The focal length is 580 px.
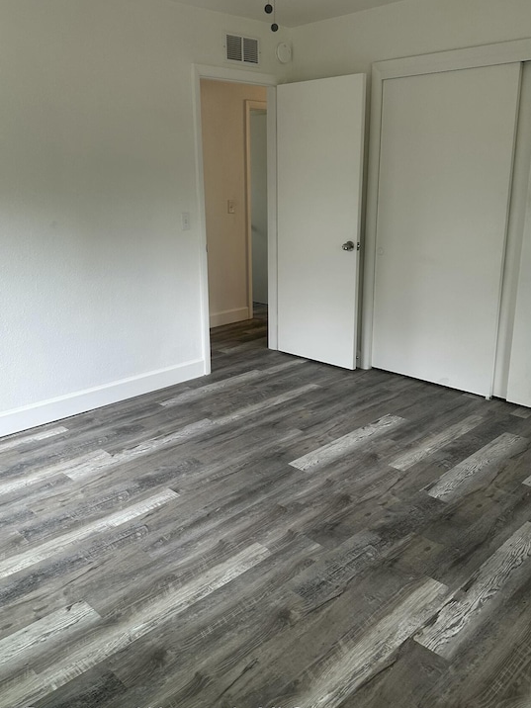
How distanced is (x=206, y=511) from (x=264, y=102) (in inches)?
178

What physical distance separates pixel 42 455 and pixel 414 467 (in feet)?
6.63

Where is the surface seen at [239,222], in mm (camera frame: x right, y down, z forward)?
(-263, -1342, 5908)

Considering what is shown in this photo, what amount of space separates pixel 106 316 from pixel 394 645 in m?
2.66

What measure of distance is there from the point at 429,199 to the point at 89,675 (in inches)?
133

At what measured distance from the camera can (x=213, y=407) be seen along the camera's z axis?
3.86 metres

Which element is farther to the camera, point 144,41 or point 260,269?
point 260,269

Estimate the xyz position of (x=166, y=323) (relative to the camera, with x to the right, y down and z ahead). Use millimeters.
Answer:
(-713, -220, 4189)

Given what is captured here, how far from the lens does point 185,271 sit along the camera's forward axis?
4.21m

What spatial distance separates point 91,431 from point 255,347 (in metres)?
1.99

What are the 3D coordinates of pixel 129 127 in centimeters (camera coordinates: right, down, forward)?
(-87, -145, 366)

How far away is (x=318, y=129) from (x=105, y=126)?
1584 mm

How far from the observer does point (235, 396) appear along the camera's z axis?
13.3 feet

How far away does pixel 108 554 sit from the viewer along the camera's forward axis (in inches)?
94.3

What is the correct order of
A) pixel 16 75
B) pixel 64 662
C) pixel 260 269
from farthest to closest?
1. pixel 260 269
2. pixel 16 75
3. pixel 64 662

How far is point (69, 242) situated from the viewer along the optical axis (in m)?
3.52

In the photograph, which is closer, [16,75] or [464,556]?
[464,556]

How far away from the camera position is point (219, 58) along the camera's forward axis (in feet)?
13.3

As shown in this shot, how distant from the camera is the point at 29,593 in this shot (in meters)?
2.18

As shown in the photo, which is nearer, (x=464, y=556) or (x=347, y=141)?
(x=464, y=556)

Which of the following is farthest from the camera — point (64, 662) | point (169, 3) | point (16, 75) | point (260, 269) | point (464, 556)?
point (260, 269)

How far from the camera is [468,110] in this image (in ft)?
11.9

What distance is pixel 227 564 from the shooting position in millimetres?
2326
